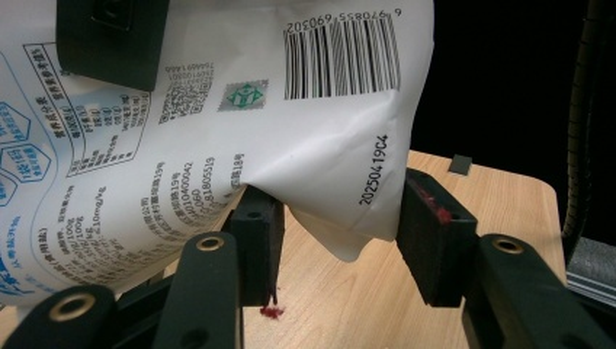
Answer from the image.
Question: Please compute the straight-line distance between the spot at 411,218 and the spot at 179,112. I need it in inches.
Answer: 3

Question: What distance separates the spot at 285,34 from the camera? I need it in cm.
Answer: 9

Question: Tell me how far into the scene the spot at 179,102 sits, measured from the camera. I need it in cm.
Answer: 9

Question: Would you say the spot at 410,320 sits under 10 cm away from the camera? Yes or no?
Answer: No.

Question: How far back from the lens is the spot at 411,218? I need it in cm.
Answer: 8

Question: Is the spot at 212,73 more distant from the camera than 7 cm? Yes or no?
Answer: Yes.

